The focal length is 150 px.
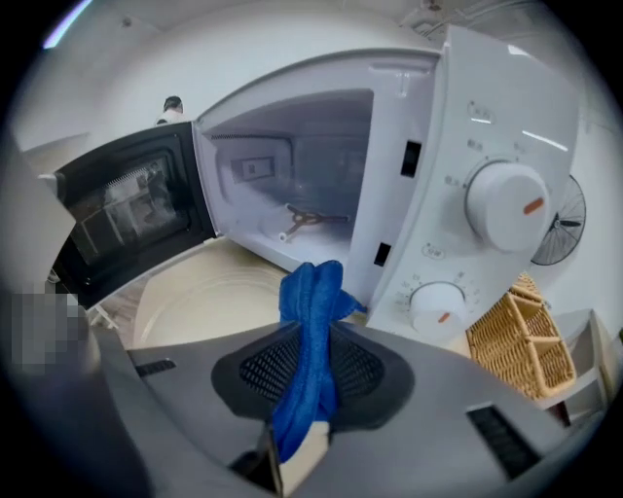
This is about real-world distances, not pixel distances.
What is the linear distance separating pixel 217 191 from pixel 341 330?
0.311 metres

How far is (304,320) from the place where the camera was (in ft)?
0.344

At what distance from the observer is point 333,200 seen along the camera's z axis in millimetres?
380

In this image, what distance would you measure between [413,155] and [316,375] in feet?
0.581

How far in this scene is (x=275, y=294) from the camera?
0.663ft

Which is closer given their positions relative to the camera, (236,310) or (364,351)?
(364,351)

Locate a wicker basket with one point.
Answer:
[522, 335]

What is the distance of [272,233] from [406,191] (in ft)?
0.739

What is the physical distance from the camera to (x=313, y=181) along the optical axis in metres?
0.402

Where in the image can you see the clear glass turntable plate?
(210, 303)

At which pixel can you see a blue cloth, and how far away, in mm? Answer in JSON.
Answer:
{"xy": [312, 331], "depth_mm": 102}

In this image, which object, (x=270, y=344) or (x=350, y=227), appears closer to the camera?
(x=270, y=344)

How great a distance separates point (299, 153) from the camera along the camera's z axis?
0.379 m

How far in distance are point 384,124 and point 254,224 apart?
28.3 cm

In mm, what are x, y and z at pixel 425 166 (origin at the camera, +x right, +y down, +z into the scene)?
(71, -53, 73)

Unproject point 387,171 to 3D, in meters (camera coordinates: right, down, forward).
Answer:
(0.054, -0.057, 0.094)

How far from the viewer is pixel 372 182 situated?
0.103m

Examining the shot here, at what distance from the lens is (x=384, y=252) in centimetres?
12.4

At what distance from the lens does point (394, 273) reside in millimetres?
94

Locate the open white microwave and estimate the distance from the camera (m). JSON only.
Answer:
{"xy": [389, 185], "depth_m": 0.097}
